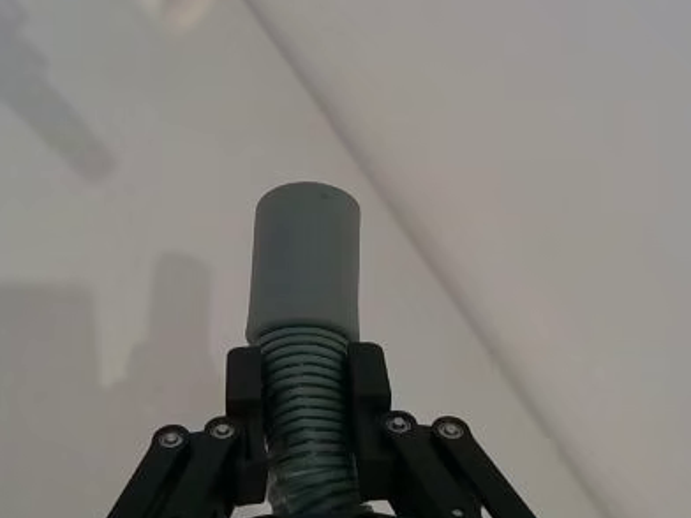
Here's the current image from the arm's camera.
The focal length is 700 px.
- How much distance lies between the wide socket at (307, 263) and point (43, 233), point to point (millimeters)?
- ~140 mm
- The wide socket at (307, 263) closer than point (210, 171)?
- yes
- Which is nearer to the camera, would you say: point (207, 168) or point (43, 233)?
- point (43, 233)
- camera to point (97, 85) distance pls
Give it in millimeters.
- ~307 mm
